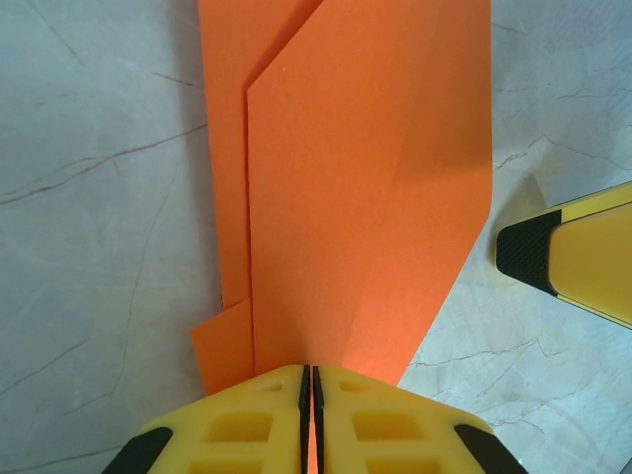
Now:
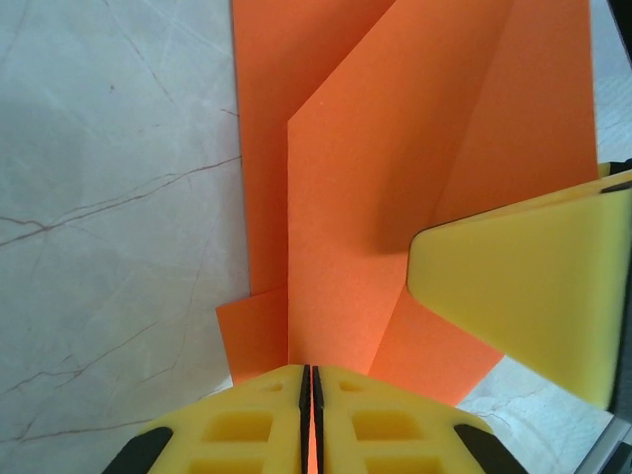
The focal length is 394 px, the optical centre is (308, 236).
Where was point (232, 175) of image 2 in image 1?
[175, 157]
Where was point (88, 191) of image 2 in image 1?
out of view
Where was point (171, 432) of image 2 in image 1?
on the gripper
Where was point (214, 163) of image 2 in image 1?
[149, 143]
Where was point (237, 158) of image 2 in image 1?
[181, 135]
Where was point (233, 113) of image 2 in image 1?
[171, 78]
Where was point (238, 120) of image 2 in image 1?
[179, 87]
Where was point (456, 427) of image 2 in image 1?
on the gripper
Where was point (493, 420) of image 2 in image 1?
[522, 426]
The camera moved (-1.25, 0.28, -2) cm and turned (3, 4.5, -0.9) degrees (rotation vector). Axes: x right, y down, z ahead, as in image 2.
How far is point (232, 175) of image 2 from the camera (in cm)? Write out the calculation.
Same point in image 1: (175, 157)
Lens distortion: small
Without the rotation = (175, 157) rotated by (-3, -4.5, 0.9) degrees = (142, 174)
Parallax in x = 142 - 232 = -90 px
Pixels from centre = 142 - 308 = -166 px
Depth = (focal length * move right - pixels from centre * move ahead) / parallax = (394 * (-1.25) - (-166) * (-2)) / (-90) = (-492.5 - 332) / (-90) = -824.5 / (-90) = 9.2 cm
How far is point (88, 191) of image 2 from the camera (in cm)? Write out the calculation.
Same point in image 1: out of view, so can't triangulate
Estimated depth ~ 7.4 cm
